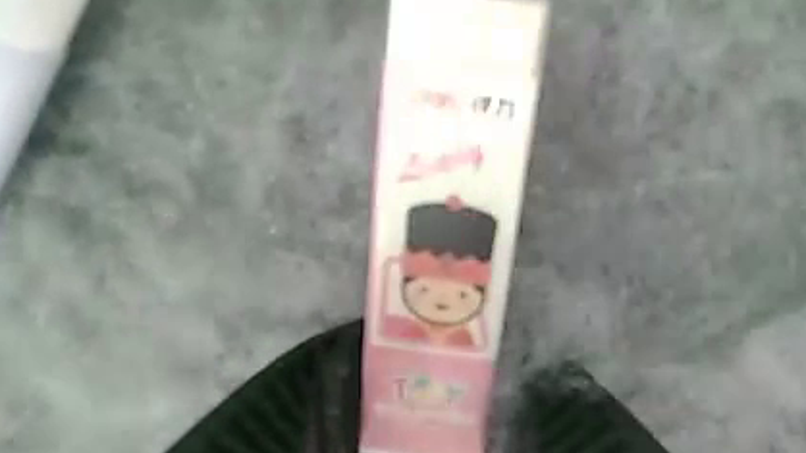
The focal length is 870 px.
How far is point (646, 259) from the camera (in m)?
0.129
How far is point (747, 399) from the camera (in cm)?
13.8
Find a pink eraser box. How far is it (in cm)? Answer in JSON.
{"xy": [463, 64], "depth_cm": 9.9}
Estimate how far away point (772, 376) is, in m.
0.137
